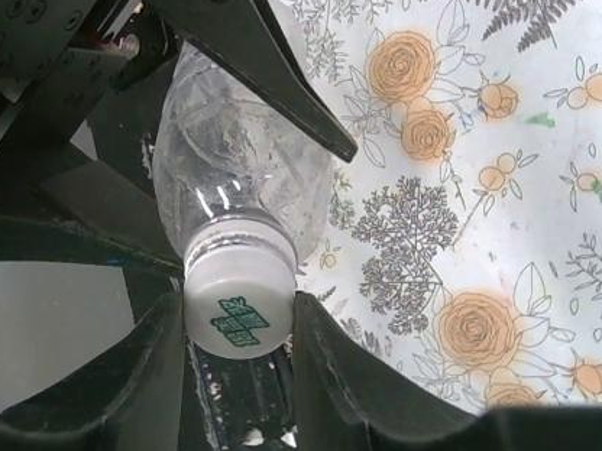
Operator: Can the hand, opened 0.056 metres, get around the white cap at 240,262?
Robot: Yep.
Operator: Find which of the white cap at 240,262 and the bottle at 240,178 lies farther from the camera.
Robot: bottle
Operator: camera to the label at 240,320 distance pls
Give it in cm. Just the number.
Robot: 14.4
